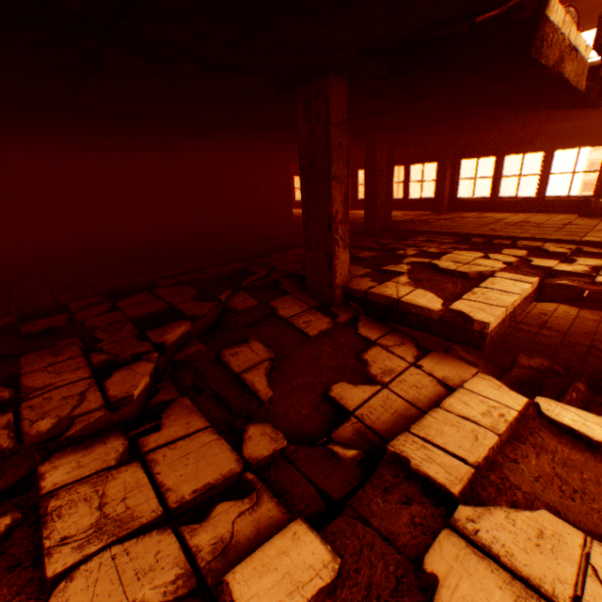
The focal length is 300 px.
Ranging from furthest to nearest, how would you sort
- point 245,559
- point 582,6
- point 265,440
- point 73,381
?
1. point 582,6
2. point 73,381
3. point 265,440
4. point 245,559

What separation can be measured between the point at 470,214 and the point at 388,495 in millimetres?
11569

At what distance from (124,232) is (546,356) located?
12.3 m

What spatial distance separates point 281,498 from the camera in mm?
1949

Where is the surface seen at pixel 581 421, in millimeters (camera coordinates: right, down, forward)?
(2503, 1078, 2684)

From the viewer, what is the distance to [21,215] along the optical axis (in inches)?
302

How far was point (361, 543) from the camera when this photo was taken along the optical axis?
5.32 feet

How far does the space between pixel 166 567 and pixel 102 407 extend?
1.42 metres

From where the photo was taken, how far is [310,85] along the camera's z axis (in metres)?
3.77

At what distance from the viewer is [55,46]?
2557 mm

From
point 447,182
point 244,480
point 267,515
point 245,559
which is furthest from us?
point 447,182

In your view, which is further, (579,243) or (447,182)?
(447,182)

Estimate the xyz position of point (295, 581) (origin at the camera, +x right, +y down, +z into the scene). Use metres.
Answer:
(-0.02, 1.28, 1.38)

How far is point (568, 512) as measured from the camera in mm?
1884

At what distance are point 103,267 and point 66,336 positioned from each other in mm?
3607

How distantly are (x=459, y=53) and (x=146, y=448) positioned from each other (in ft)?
13.9

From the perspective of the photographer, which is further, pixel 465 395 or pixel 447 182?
pixel 447 182

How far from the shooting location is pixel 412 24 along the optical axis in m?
2.64

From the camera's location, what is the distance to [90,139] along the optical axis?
643 centimetres

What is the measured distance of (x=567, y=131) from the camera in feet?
30.0

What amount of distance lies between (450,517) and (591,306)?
12066 mm

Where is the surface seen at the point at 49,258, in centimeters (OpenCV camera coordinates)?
(-684, -116, 819)

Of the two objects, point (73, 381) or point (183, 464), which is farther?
point (73, 381)
